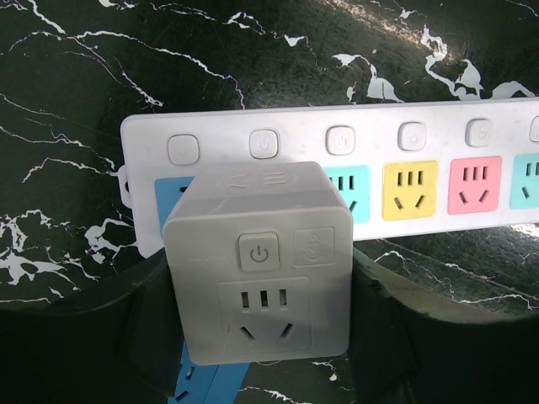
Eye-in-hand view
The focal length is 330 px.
(1) How wide does the hand have to open to take the white cube adapter?
[A] 11.5 centimetres [B] 5.8 centimetres [C] 45.5 centimetres [D] 22.9 centimetres
Solution: [B]
(2) So how long's the white cube adapter?
[A] 8.6 centimetres [B] 4.3 centimetres
Solution: [A]
(3) From this vantage point, how far off is the white cube adapter?
[A] 18.0 centimetres [B] 10.2 centimetres
Solution: [B]
